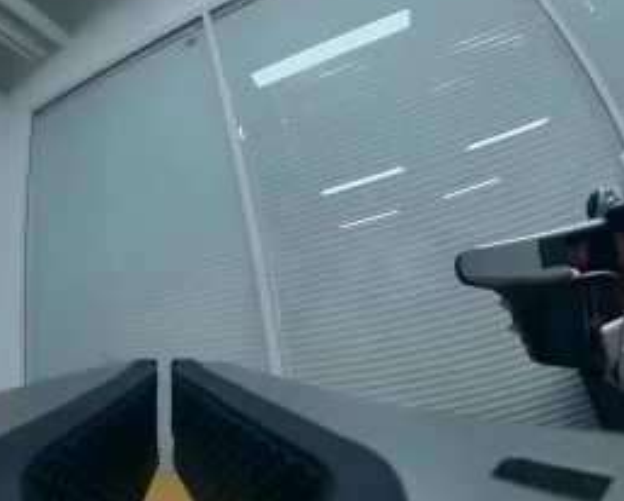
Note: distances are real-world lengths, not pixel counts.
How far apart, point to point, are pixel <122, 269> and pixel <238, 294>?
Roughly 0.48 m in a straight line.

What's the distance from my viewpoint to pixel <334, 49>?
It's roughly 1.20 m from the lens.

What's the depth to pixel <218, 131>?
About 1.24 m from the camera.

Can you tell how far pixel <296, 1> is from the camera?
It's 1.26 m away.

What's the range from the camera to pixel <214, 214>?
Estimated at 1.20 m.

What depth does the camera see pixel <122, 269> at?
About 1.23 m.

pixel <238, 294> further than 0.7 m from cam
Yes

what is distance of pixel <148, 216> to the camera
About 1.25 m.

